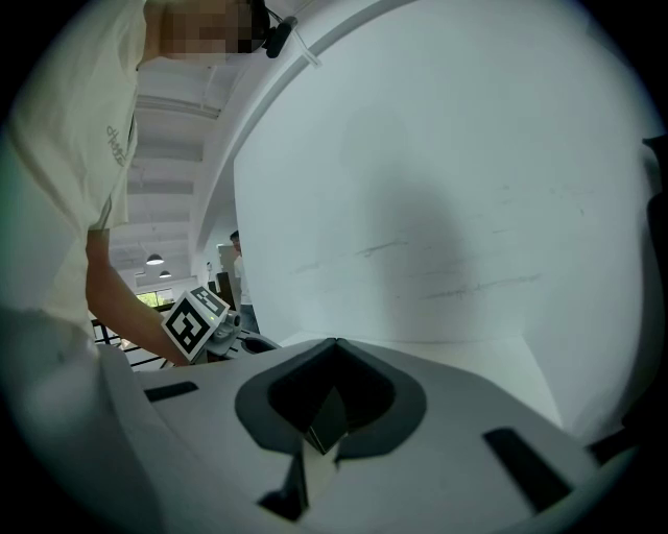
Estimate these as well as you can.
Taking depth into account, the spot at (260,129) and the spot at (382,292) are 116.4 centimeters apart.
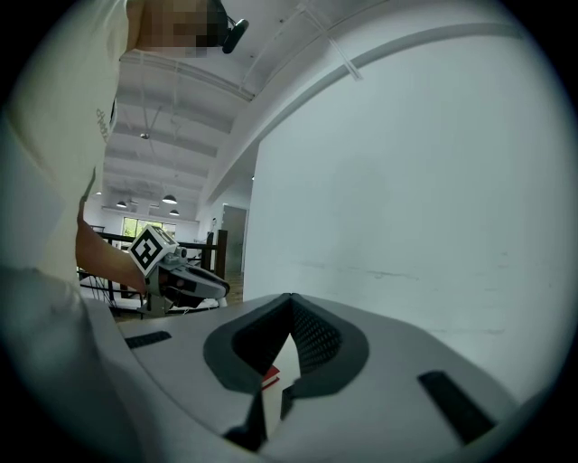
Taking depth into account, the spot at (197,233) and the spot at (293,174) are 570.2 centimeters apart.
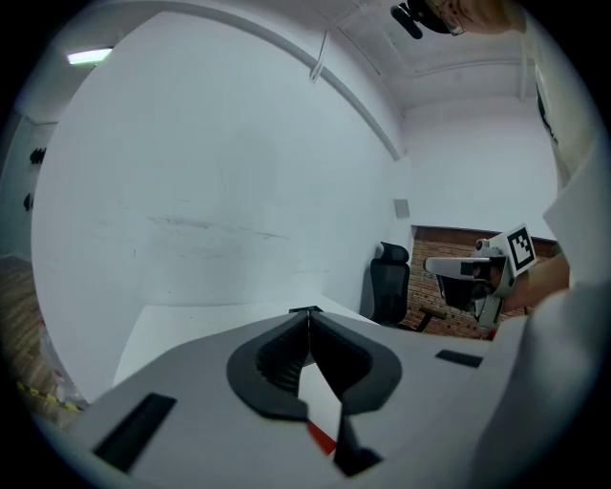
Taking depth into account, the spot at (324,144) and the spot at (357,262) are 77.3 centimeters apart.
